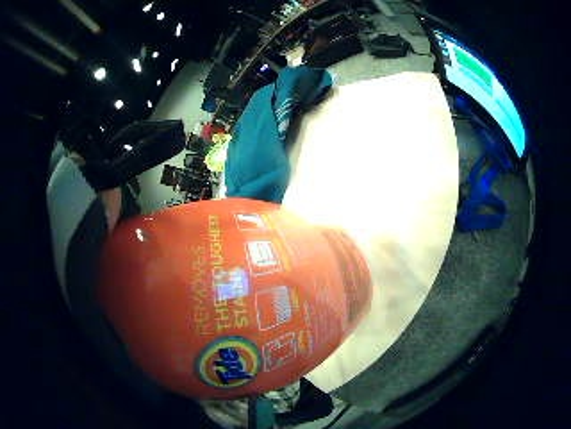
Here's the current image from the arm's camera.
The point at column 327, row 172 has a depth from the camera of 6.2 inches.
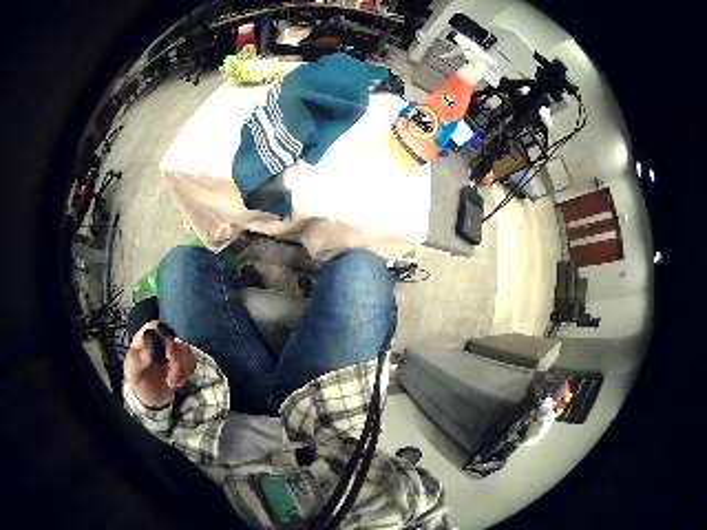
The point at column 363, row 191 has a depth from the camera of 11.5 inches.
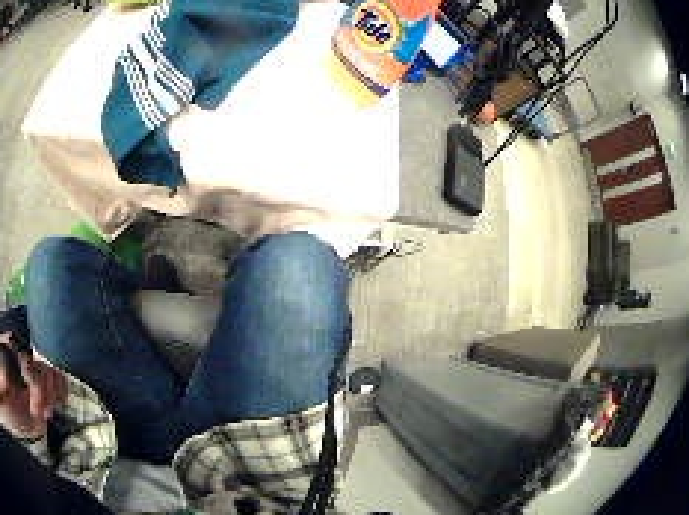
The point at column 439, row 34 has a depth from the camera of 10.3 inches.
